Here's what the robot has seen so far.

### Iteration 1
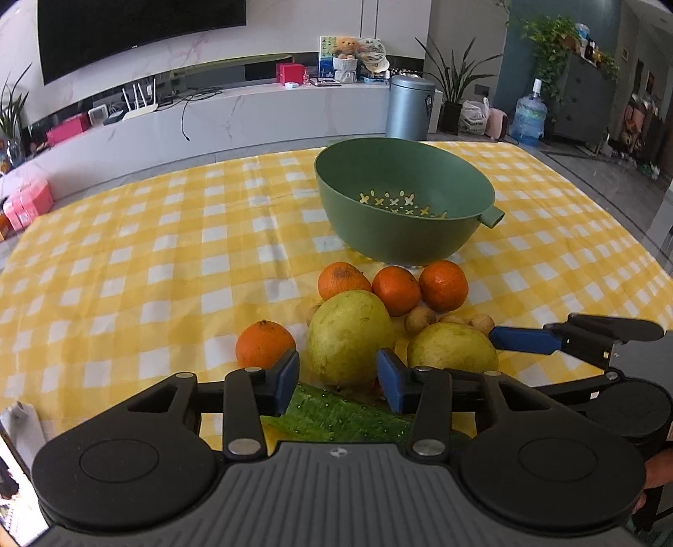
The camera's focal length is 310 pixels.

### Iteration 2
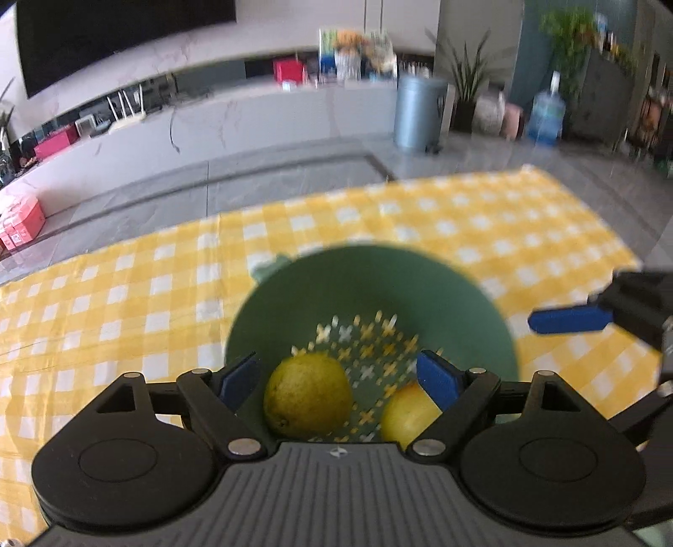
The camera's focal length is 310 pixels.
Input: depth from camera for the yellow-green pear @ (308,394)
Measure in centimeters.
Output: 18.9 centimetres
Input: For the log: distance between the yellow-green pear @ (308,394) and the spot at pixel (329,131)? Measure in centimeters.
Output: 156.9 centimetres
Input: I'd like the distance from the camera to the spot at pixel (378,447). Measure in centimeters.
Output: 6.0 centimetres
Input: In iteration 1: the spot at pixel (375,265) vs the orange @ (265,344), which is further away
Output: the spot at pixel (375,265)
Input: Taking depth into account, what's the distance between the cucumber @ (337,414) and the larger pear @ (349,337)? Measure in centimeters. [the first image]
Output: 4.8 centimetres
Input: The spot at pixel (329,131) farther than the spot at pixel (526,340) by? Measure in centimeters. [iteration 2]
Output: 122.4 centimetres
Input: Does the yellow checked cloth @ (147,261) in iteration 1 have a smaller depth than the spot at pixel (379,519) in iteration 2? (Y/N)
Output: N
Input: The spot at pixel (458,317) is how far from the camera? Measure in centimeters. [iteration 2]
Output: 24.5 centimetres
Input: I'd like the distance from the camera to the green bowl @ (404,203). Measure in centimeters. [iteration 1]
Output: 39.2 centimetres
